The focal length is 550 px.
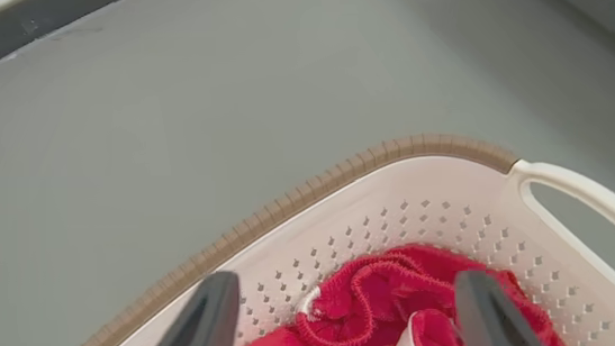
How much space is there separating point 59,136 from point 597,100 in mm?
527

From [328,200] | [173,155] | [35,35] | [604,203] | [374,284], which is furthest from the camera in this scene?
[35,35]

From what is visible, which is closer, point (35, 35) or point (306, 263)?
point (306, 263)

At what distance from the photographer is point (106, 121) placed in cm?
56.8

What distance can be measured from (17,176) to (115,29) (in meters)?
0.197

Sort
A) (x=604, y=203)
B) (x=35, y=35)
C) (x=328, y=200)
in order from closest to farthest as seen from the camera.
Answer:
(x=604, y=203), (x=328, y=200), (x=35, y=35)

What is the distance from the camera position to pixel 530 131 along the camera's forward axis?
0.506 metres

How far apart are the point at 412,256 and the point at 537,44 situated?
320 millimetres

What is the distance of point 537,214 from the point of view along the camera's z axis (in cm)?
29.4

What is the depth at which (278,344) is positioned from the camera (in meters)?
0.351

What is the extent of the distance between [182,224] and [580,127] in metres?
0.379

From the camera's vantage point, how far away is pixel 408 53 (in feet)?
1.892

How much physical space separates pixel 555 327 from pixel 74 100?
0.502 m

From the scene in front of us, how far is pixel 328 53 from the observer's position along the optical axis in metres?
0.588

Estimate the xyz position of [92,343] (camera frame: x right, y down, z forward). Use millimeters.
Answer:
(-105, 83, 267)

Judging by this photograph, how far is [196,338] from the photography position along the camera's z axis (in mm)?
87

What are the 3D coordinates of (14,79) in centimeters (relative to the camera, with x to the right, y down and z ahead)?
(-30.6, -9.6, 61.4)

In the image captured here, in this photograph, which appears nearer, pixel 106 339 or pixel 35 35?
pixel 106 339

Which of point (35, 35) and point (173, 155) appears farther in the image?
point (35, 35)

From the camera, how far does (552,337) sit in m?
0.299

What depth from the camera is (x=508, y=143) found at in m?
0.502

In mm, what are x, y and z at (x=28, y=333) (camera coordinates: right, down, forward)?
(-229, 132, 453)

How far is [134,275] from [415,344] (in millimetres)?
260
